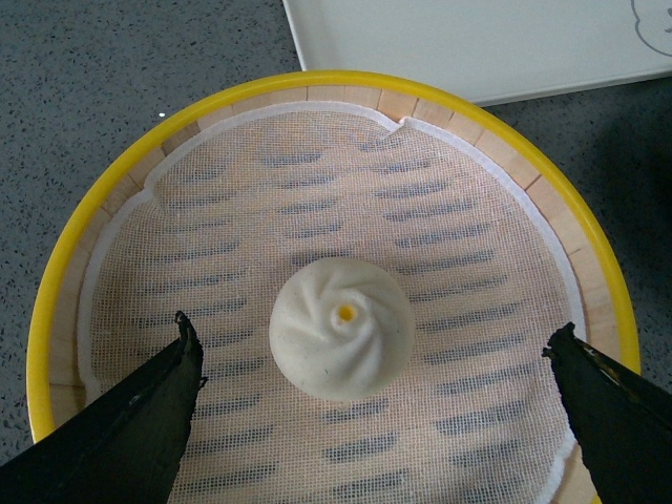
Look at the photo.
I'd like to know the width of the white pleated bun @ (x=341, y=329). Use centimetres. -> For the white pleated bun @ (x=341, y=329), the width is 5.4 cm.
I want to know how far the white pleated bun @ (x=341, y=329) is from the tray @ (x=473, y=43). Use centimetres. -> As the crow flies, the white pleated bun @ (x=341, y=329) to the tray @ (x=473, y=43) is 23.9 cm.
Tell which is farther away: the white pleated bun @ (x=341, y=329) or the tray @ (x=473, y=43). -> Of the white pleated bun @ (x=341, y=329) and the tray @ (x=473, y=43), the camera is farther from the tray.
